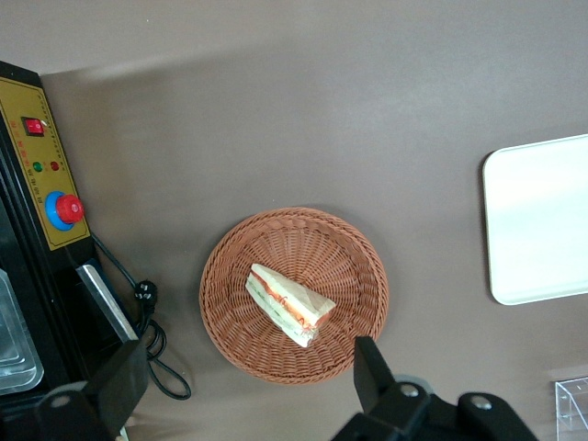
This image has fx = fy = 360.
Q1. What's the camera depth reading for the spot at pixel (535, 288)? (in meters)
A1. about 0.602 m

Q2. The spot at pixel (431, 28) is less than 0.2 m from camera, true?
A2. no

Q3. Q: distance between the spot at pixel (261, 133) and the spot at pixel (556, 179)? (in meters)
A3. about 0.477 m

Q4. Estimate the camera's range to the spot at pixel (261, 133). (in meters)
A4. about 0.558 m

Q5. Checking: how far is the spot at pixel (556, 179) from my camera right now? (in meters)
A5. about 0.568 m

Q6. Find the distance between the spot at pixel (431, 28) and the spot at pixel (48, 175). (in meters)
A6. about 0.598 m

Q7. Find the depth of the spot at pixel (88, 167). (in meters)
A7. about 0.567 m

